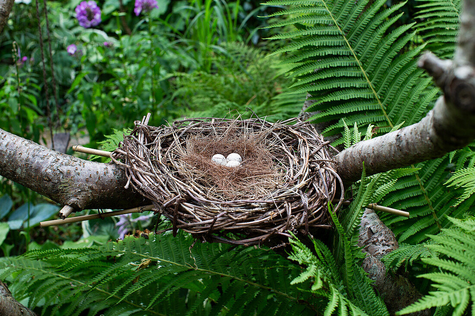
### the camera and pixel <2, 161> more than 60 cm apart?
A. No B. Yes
B.

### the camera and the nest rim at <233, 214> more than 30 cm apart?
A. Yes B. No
A.

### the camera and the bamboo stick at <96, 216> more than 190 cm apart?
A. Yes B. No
B.

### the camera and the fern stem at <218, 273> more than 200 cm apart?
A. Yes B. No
B.

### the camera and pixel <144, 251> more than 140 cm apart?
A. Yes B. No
B.

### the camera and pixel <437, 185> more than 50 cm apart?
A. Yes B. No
A.

